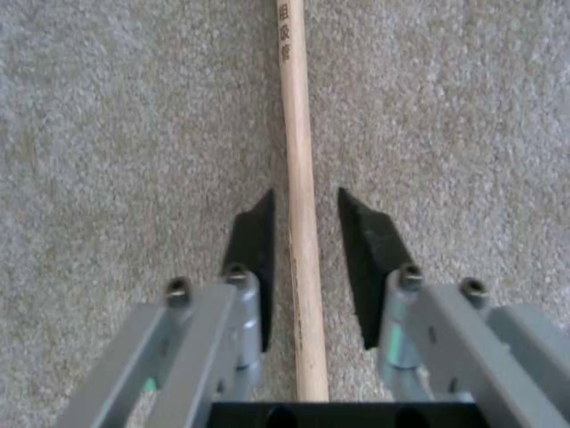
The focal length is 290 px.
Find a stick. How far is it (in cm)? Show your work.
Position in the image: (300, 207)
Edges: (289, 201), (314, 199)
Apparent size = √((314 − 289)² + (201 − 199)²) = 25 px
Physical size ≈ 1.3 cm
Depth = focal length × physical size / apparent size = 290 × 1.3 / 25 = 15.1 cm
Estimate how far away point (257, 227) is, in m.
0.101
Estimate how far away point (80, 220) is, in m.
0.154
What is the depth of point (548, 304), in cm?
15.6
